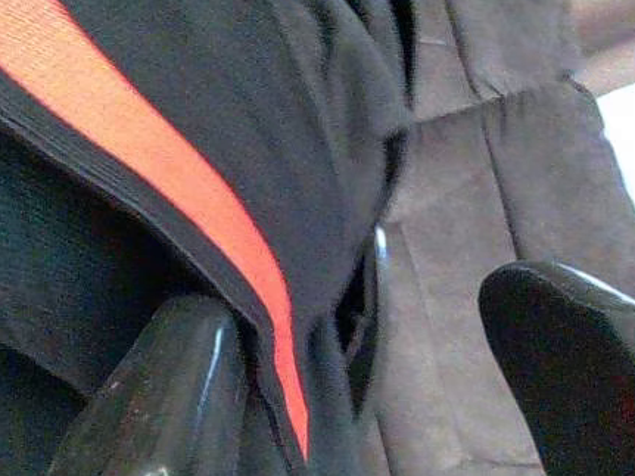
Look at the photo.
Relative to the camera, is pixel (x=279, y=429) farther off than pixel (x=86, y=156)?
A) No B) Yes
B)
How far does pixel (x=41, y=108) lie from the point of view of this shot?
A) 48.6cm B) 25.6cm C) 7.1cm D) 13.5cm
C)
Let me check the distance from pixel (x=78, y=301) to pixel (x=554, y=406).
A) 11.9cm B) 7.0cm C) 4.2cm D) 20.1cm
B)
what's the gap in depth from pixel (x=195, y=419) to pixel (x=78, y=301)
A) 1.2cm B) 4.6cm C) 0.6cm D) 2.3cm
D)
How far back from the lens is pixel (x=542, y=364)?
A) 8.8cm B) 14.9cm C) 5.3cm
A)
